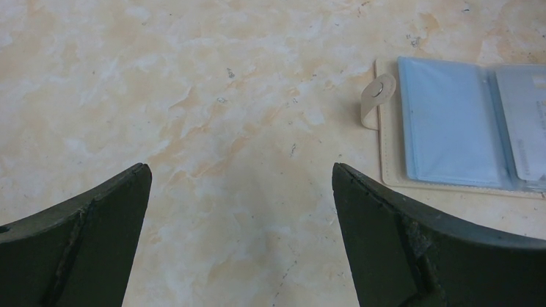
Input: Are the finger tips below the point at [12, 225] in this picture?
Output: no
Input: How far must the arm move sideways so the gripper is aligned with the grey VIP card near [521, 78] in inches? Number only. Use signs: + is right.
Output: +8.1
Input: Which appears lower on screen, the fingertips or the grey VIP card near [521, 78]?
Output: the fingertips
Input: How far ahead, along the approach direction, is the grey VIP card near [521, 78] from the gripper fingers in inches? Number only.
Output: 3.8
